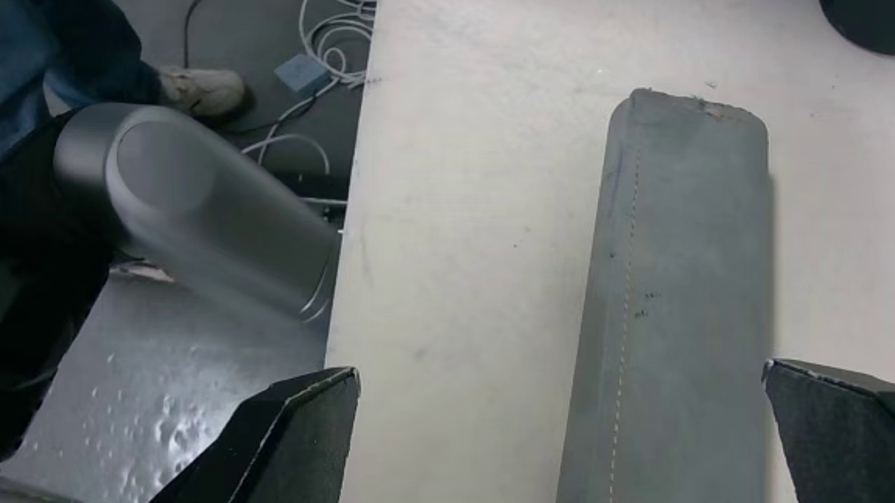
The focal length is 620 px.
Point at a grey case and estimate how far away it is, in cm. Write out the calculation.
Location: (677, 330)
Edges: (582, 314), (773, 341)
Span in pixels = √((773 − 582)² + (341 − 314)²) = 193 px
Real span ≈ 6.1 cm
Distance = focal length × real span ÷ span in pixels = 620 × 6.1 ÷ 193 = 19.6 cm
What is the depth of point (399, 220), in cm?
22.3
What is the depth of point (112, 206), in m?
0.33
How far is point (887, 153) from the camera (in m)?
0.25
